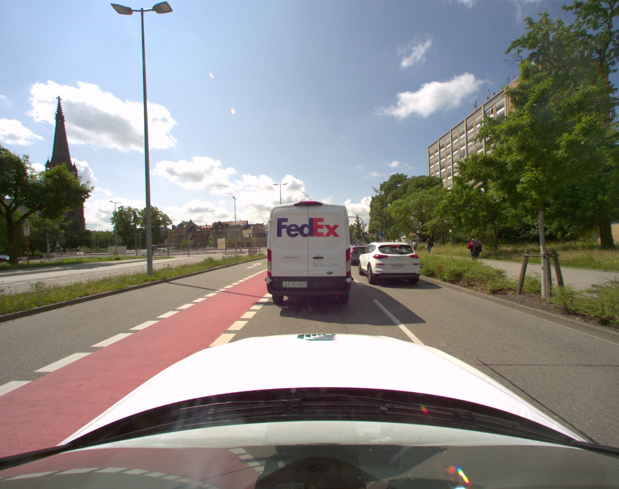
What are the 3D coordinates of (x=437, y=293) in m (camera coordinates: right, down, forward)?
(3.97, 1.50, 7.24)

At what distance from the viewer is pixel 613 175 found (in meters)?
11.4

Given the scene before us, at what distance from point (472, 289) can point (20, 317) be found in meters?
11.6

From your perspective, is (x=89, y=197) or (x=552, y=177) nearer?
(x=552, y=177)

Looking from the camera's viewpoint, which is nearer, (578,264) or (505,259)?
(578,264)

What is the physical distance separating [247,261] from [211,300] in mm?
14986

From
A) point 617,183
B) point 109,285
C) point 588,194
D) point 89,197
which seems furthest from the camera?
point 89,197

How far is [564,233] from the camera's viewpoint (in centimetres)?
2273

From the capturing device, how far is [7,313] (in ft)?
17.4

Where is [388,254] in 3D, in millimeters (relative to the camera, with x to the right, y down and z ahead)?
(2873, 371, 8512)

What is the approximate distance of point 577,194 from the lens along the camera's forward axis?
12656mm

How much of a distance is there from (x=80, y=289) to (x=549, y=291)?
12.5m

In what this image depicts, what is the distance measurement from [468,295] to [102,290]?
11310 mm

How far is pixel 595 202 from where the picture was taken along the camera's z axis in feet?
44.9

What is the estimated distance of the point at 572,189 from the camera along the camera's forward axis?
13264mm

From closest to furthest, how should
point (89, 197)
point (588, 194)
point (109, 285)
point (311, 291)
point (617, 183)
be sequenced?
1. point (311, 291)
2. point (109, 285)
3. point (617, 183)
4. point (588, 194)
5. point (89, 197)

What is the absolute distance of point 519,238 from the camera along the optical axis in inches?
1001

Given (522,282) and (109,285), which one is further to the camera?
(109,285)

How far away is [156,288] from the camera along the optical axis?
8714mm

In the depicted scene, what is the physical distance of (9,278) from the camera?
1479 centimetres

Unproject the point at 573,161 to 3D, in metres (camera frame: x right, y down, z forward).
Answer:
(5.96, -1.84, 5.21)

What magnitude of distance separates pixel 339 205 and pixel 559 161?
468cm

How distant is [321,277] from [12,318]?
667 centimetres
